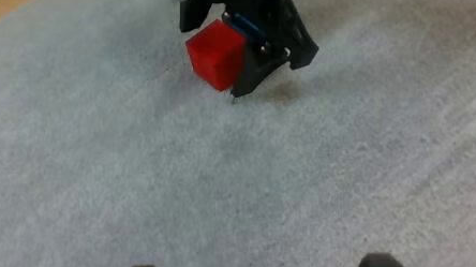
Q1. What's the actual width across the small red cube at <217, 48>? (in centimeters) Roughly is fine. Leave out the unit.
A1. 5

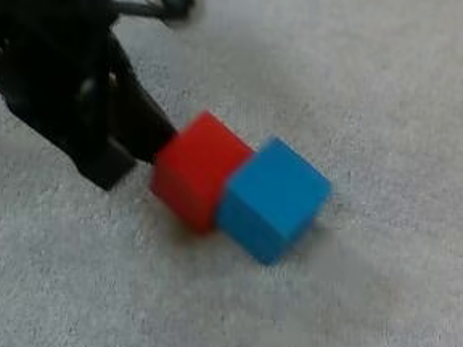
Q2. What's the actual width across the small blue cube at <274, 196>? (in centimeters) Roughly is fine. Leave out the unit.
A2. 4

